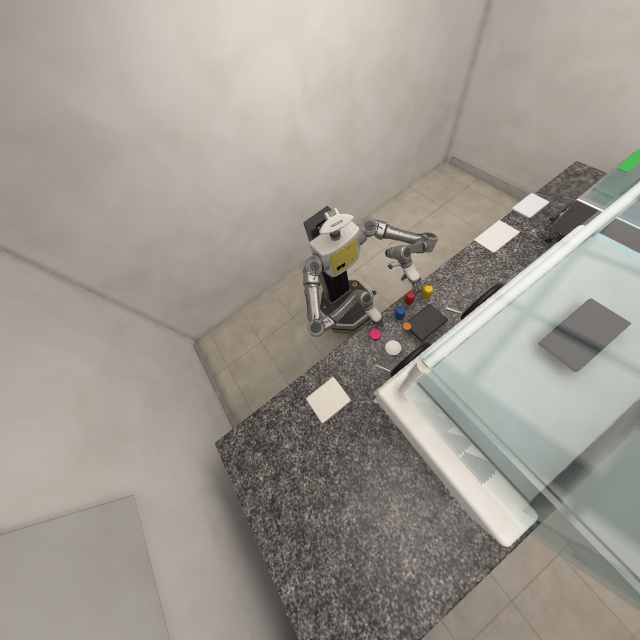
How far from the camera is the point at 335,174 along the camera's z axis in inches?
92.58

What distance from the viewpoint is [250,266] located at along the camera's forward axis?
2.545 m

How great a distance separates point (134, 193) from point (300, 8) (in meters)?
1.467

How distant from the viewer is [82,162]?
130.7 centimetres

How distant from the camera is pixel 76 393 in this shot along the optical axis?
46.79 inches

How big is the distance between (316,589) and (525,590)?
1.536 m

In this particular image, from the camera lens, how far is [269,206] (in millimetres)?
2172

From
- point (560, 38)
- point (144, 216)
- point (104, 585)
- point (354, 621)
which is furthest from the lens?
point (560, 38)

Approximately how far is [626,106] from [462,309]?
207.4 centimetres

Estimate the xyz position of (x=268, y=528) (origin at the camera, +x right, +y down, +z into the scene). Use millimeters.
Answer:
(-271, 1096, 1260)

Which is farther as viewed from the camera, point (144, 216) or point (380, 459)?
point (144, 216)

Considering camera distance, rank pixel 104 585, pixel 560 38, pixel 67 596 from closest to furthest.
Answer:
pixel 67 596 → pixel 104 585 → pixel 560 38

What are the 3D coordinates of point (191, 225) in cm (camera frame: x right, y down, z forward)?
(-101.0, -74.3, 188.5)

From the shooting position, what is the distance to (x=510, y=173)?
2.688 m

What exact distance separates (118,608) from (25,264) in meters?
1.812

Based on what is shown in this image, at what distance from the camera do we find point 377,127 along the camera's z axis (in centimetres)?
225.4

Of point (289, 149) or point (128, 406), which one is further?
point (289, 149)

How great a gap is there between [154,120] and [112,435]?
67.68 inches

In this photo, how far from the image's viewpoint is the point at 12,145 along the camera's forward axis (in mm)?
1136

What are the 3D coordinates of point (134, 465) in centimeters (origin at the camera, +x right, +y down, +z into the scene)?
(-93.1, 73.0, 120.3)

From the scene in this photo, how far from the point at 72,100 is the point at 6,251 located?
3.052ft

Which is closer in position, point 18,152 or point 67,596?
point 67,596

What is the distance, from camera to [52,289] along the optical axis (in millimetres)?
1492
